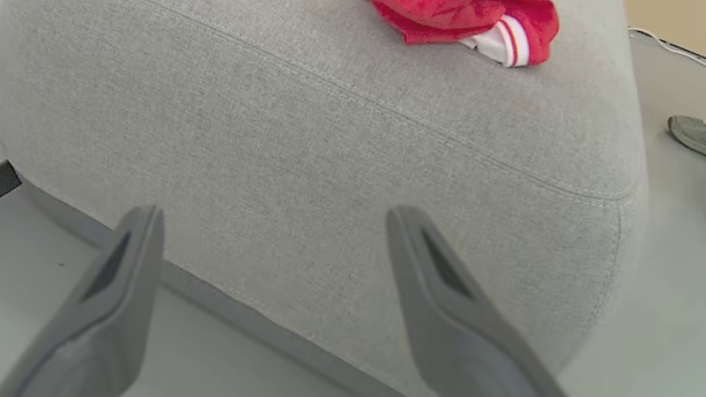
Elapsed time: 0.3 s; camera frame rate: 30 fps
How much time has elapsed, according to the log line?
The elapsed time is 0.3 s.
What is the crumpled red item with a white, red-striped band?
A piece of clothing
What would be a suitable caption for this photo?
A gripper reaches toward a piece of grey upholstered furniture with a crumpled red cloth item on top.
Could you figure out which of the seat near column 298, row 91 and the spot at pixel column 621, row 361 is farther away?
The spot at pixel column 621, row 361.
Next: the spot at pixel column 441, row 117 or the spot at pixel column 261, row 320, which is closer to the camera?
The spot at pixel column 441, row 117.
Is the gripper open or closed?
The gripper is open.
